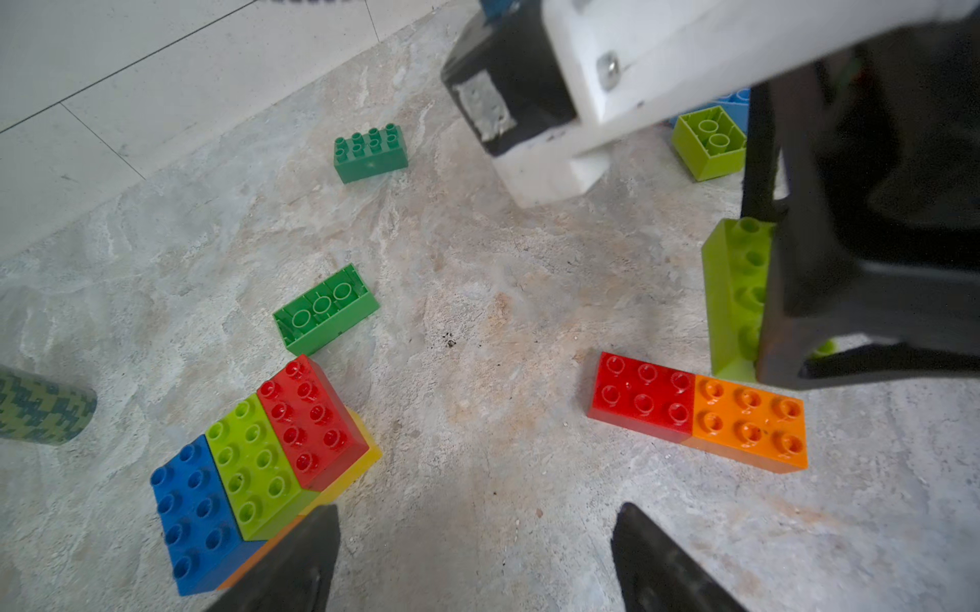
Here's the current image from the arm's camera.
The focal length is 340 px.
### Turn the picture upside down. Is the green brick at pixel (369, 156) now to the left or right of the red lego brick at pixel (644, 393)?
1: right
2: left
1

### If a visual-servo error is the orange brick at pixel (750, 428)'s pixel position minus the green brick at pixel (369, 156)'s, does the x part of that error point right or left?
1: left
2: right
2

### Which side border of the image, right or left, has less space between it and the red lego brick at pixel (644, 393)?
1: right
2: left
1

### The orange brick at pixel (750, 428) should sit in the middle of the final image. Adding canvas is not allowed, only trimming: which side, left or right?
1: right
2: left
2

